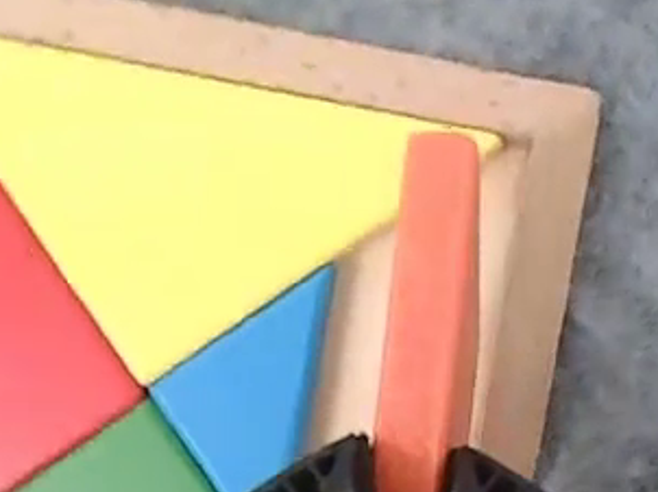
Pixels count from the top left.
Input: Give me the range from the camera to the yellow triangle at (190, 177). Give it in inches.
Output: 6.3
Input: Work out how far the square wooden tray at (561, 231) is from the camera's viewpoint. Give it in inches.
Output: 6.0
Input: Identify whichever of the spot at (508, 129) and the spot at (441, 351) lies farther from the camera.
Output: spot at (508, 129)
